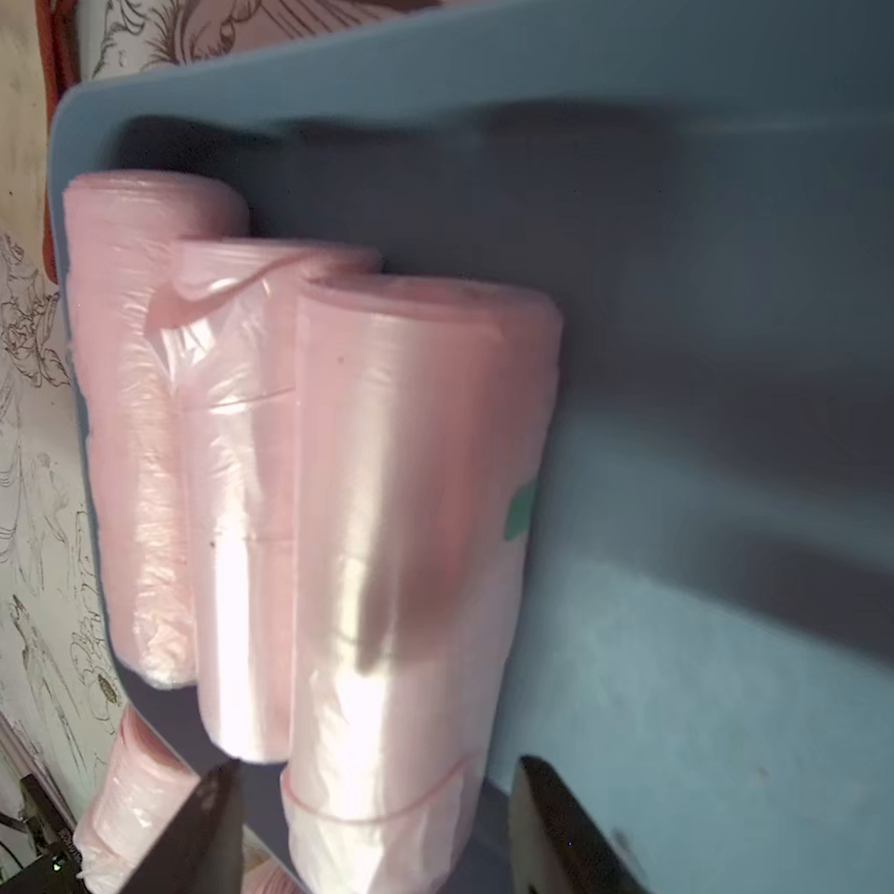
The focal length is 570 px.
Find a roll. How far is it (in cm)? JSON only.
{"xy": [132, 213], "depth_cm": 13.8}
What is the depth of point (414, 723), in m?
0.112
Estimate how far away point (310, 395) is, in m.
0.103
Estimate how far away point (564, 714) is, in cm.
13.6
